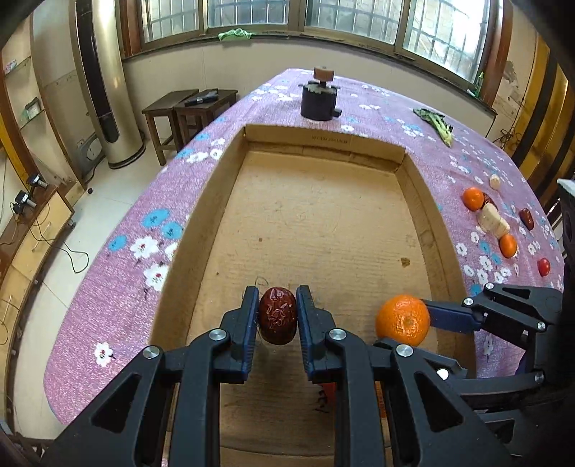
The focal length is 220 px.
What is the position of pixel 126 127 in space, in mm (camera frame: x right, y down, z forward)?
(-1175, -848, 1293)

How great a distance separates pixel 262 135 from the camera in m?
0.24

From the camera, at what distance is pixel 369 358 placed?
67mm

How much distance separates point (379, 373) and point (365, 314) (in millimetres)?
85

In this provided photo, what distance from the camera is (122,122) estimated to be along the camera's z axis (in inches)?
48.26

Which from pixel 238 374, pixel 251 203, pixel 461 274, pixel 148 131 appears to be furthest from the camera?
pixel 148 131

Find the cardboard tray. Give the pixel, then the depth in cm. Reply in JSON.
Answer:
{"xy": [316, 230], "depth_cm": 18.9}

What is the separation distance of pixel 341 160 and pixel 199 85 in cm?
149.4

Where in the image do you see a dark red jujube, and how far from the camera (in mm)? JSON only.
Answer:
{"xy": [277, 315], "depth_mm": 104}

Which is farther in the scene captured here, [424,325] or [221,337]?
[424,325]

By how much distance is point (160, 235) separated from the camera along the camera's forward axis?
17.2cm

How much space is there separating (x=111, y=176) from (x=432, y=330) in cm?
201.9

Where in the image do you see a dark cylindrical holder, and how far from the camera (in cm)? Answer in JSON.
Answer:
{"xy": [318, 100], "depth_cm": 30.2}

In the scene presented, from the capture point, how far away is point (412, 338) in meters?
0.10

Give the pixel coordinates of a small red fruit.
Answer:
(544, 267)

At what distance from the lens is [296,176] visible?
0.23 m

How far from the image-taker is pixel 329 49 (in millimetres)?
891

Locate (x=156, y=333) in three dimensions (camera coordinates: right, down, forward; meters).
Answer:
(-0.067, 0.055, 0.102)

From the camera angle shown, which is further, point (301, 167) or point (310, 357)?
point (301, 167)

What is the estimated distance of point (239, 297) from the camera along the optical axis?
5.93 inches

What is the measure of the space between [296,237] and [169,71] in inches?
68.47
